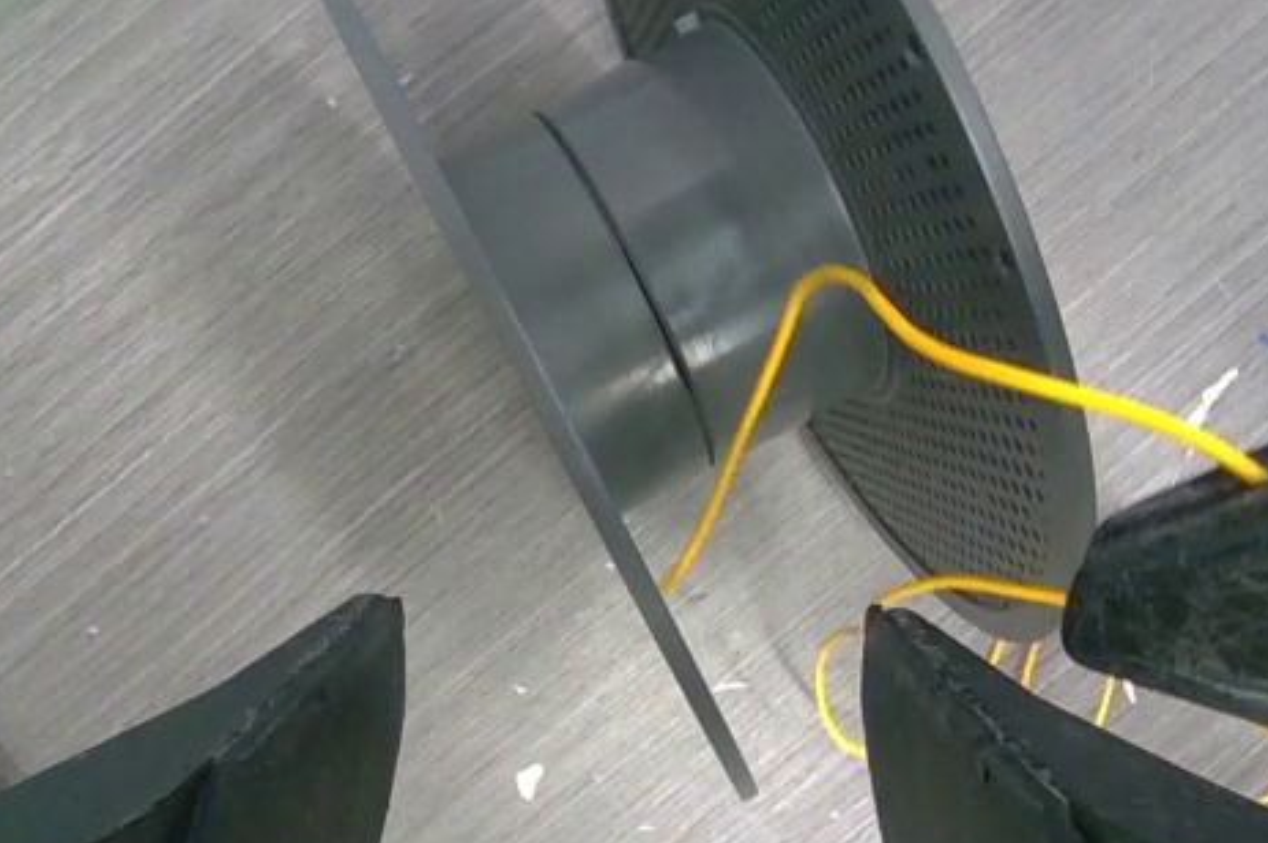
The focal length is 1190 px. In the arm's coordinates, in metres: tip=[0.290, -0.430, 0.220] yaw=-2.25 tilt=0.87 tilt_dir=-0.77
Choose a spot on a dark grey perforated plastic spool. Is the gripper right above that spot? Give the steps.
Dark grey perforated plastic spool: pixel (773, 149)
Where the gripper would land: (566, 540)
Offset right in the picture ~ 0.030 m
Offset up in the picture ~ 0.076 m
Picture right, in the arm's axes = (cos(yaw), sin(yaw)) = (cos(-2.25), sin(-2.25)) = (-0.628, -0.778)
Picture up, in the arm's axes = (-sin(yaw), cos(yaw)) = (0.778, -0.628)
Move = offset right * picture right + offset up * picture up = 0.030 * (-0.628, -0.778) + 0.076 * (0.778, -0.628) = (0.040, -0.071) m
Target = tip + move = (0.290, -0.430) + (0.040, -0.071) = (0.330, -0.501) m
Length of the move = sqrt(0.040**2 + (-0.071)**2) = 0.081 m
Lined up (within 0.02 m)? 0.081 >= 0.02, so no
